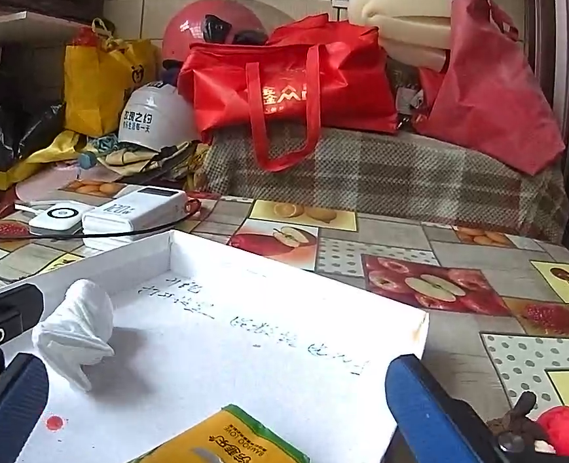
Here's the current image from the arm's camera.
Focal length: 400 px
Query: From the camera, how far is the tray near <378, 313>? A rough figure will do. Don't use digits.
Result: twenty-nine centimetres
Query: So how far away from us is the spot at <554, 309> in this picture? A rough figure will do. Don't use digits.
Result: thirty-eight centimetres
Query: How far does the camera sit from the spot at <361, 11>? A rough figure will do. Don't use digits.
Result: seventy-two centimetres
